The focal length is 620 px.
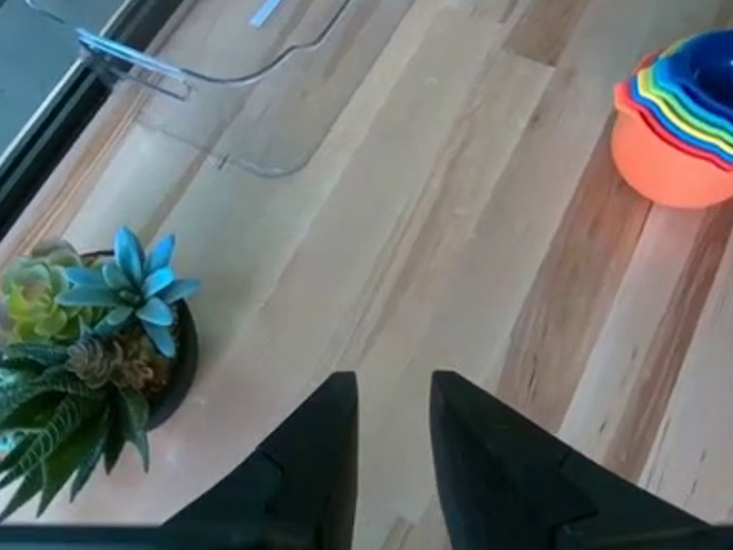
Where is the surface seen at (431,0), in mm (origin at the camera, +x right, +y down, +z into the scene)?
(46, -195, 446)

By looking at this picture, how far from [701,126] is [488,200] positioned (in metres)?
0.119

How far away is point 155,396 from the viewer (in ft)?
0.941

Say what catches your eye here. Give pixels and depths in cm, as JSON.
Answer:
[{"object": "measuring cups", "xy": [711, 109], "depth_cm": 30.7}]

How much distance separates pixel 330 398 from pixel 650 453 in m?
0.279

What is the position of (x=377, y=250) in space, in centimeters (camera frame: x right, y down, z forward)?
(0.6, -1.5, 37.4)

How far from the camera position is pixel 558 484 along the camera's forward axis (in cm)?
6.6

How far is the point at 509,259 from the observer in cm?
36.4

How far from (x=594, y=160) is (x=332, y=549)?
36.4 centimetres

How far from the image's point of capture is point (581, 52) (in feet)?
1.369

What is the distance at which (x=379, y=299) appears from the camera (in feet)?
1.185

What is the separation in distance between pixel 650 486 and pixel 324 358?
181mm

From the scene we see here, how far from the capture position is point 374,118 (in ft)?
1.348

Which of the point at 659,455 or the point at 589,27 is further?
the point at 589,27

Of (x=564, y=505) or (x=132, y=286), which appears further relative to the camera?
(x=132, y=286)

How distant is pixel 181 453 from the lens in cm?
33.5

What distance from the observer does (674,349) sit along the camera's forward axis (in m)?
0.336
